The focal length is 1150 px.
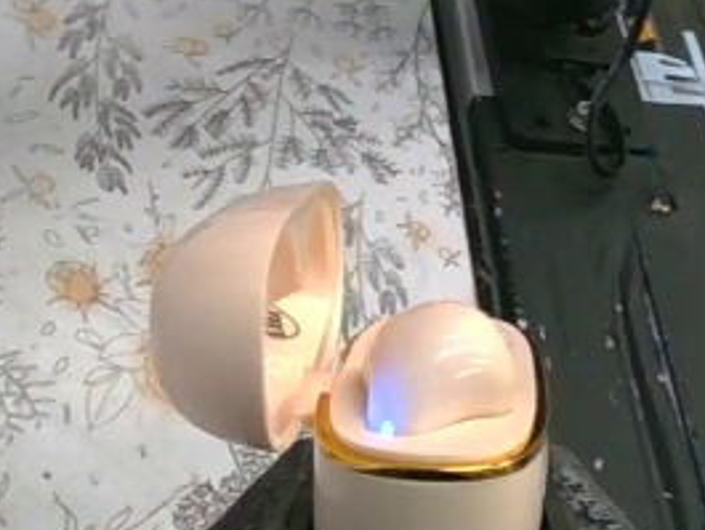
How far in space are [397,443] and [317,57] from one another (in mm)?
431

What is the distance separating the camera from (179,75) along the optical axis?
1.624 ft

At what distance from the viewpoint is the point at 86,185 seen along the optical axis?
450 mm

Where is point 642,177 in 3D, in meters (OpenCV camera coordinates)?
(0.131, -0.039, 0.510)

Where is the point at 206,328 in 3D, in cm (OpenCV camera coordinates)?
(-1.3, 0.6, 10.5)

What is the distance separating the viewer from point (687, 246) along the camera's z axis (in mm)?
490

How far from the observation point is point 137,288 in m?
0.426

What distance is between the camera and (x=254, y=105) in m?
0.494

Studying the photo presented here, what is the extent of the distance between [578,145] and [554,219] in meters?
0.044

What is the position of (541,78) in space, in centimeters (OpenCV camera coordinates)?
(8.8, -8.5, 52.5)

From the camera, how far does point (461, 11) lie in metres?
0.554

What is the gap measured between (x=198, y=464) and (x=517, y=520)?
29.6 cm

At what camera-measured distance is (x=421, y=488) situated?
99 mm

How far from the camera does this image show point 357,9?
0.543 m

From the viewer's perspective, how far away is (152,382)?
40.4 cm

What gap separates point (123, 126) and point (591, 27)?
0.226 m

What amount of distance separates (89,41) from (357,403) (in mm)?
417

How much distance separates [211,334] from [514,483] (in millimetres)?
31
